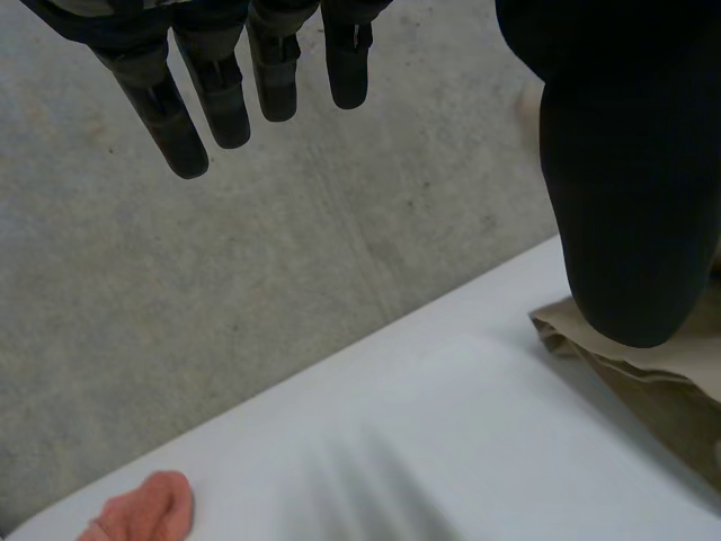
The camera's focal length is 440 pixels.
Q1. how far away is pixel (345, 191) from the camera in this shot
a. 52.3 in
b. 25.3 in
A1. b.

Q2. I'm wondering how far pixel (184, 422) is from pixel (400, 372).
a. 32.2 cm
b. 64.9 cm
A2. a.

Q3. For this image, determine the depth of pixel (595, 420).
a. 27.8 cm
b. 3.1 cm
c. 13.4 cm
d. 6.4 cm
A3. a.

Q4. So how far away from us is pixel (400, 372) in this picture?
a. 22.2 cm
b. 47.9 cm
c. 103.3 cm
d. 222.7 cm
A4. b.

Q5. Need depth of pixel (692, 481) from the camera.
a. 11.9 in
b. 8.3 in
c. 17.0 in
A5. b.

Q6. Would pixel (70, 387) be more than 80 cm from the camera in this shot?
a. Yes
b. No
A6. b.

